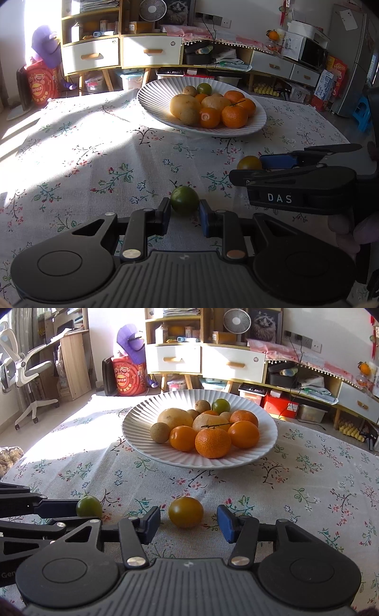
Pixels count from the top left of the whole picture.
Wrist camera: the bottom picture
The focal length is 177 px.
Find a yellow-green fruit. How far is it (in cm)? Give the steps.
Pixel: (186, 511)
Edges: (168, 512), (203, 512)
Span in the image = 203 - 168 = 35 px
Actual span ~ 3.1 cm
Distance from the camera = focal length * actual span / span in the image = 177 * 3.1 / 35 = 15.7 cm
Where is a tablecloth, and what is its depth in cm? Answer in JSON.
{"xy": [319, 497], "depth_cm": 16.8}
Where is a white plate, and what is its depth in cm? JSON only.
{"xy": [267, 431], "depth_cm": 20.7}
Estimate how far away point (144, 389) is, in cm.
127.2
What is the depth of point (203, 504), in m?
0.169
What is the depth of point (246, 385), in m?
0.988
